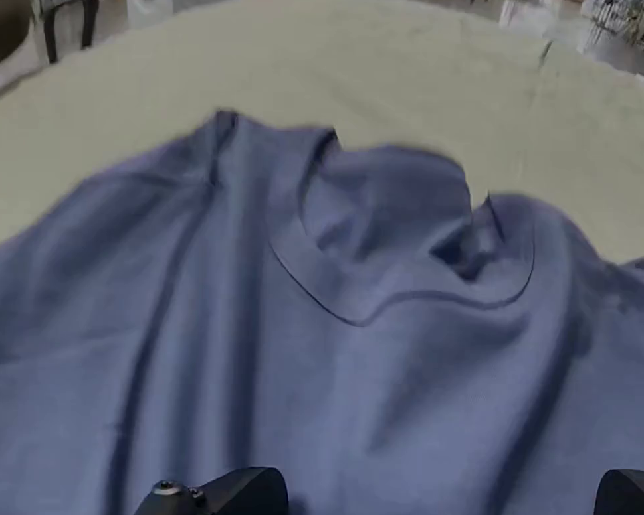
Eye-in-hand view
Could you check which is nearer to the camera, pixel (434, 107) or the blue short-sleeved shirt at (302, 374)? the blue short-sleeved shirt at (302, 374)
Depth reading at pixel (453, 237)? 179 mm
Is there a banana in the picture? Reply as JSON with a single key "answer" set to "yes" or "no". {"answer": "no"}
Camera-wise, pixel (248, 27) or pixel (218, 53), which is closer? pixel (218, 53)
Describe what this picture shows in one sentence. A blue-purple shirt with a round neckline lies wrinkled on a pale surface, with black gripper parts visible at the bottom edge.
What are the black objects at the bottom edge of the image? They are parts of the gripper.
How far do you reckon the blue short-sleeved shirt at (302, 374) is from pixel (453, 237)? 98 mm
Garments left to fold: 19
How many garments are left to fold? 19 garments
